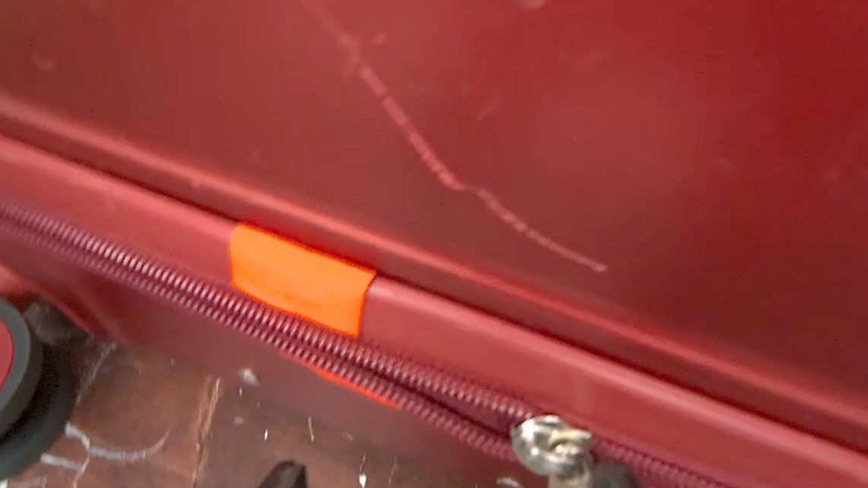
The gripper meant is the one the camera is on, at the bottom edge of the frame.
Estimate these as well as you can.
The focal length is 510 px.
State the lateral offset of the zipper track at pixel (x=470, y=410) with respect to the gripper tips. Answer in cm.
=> 0.4 centimeters right
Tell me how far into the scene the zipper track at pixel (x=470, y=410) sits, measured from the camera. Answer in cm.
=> 10.8 centimeters
